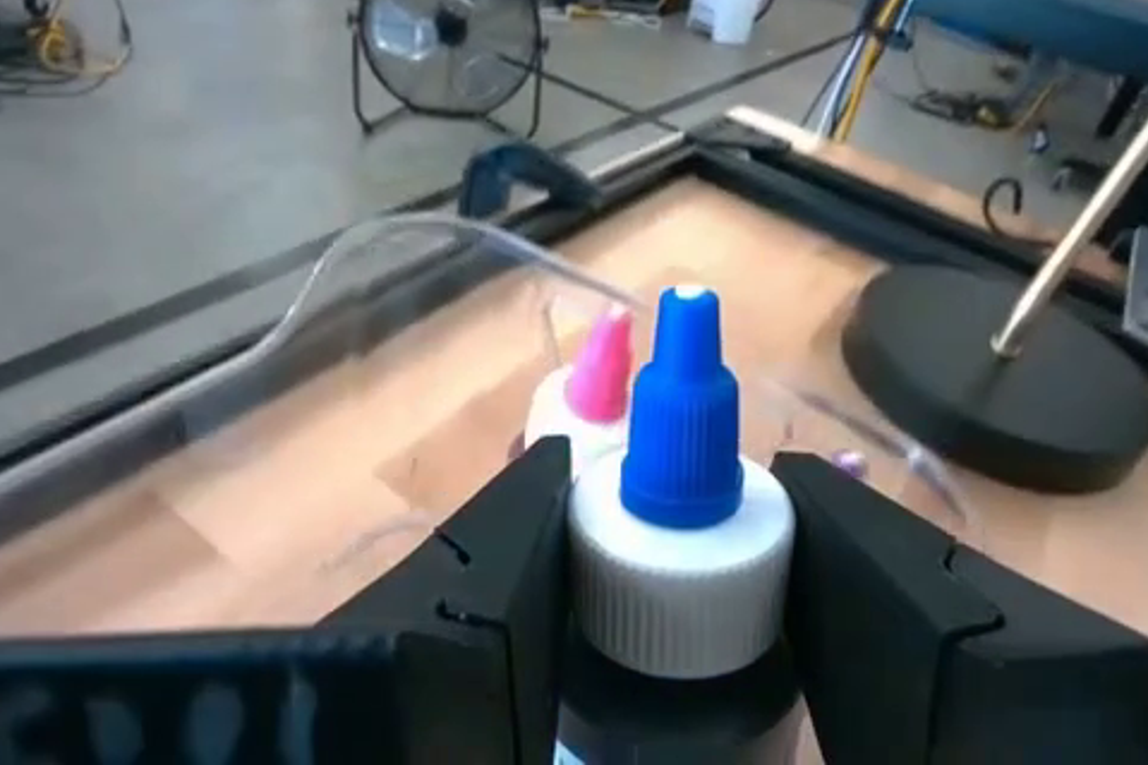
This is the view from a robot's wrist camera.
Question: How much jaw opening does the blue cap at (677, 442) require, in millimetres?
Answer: ~12 mm

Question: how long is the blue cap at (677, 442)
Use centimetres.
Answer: ~2.6 cm

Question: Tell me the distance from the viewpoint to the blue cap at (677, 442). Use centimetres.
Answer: ~8.3 cm

